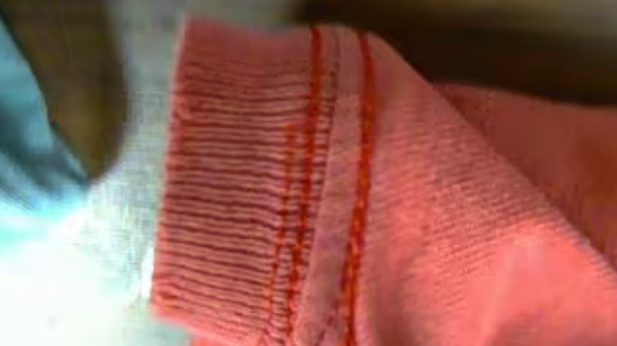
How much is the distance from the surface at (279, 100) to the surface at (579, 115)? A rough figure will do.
0.05 m.
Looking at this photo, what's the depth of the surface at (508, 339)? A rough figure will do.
0.09 m.
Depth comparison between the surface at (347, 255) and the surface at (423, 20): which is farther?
The surface at (423, 20).
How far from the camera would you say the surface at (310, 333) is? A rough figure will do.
0.09 m.
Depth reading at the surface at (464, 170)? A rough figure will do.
0.09 m.
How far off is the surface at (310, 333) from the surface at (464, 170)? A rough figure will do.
0.03 m.
